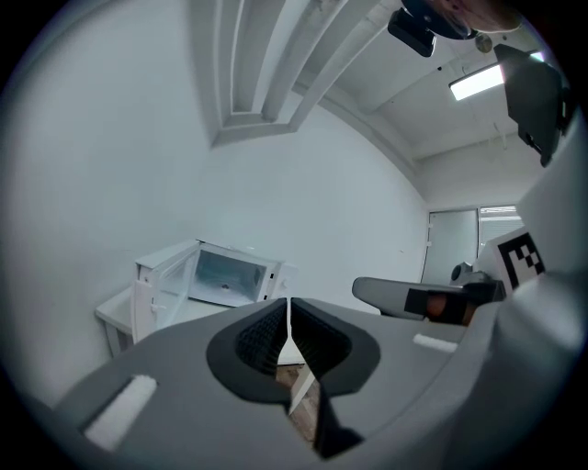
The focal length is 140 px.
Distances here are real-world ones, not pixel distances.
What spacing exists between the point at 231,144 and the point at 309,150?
0.618 meters

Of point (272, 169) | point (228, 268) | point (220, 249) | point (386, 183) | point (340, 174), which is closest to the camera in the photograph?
point (220, 249)

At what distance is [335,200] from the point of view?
115.3 cm

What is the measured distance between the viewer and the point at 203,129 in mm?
575

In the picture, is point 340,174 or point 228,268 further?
point 340,174

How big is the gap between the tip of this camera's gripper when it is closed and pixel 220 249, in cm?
48.5

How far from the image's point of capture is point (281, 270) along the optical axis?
0.569 m

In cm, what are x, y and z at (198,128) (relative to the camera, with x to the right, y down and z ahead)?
(-47.9, -53.6, 52.2)

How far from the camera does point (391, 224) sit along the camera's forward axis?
1.504 meters

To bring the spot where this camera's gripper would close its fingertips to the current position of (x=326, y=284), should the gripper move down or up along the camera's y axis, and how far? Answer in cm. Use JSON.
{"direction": "down", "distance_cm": 38.1}

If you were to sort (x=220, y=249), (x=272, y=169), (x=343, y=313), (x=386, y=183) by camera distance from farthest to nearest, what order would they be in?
1. (x=386, y=183)
2. (x=272, y=169)
3. (x=220, y=249)
4. (x=343, y=313)

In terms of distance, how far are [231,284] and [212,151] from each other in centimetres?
87.1

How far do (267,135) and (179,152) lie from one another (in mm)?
686

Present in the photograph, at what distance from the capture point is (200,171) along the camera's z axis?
2.501 ft

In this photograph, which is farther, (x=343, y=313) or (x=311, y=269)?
(x=311, y=269)

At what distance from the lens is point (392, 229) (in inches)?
59.60

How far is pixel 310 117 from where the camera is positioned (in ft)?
3.527

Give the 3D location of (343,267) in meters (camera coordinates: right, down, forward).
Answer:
(0.449, 0.310, 1.193)

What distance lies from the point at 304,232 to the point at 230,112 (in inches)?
43.24

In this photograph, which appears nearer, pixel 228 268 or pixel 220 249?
pixel 220 249

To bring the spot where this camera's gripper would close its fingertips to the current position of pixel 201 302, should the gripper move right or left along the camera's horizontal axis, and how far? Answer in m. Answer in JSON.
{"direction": "left", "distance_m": 0.382}

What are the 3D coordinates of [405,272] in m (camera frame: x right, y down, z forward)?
(1.670, 0.580, 1.697)

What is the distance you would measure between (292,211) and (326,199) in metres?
0.327

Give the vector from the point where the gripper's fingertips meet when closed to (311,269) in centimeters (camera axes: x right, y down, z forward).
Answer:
(13.9, 23.3, 96.0)

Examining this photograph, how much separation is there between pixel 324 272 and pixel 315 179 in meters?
0.769

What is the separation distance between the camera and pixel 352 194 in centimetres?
123.1

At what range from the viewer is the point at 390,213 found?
1.490 metres
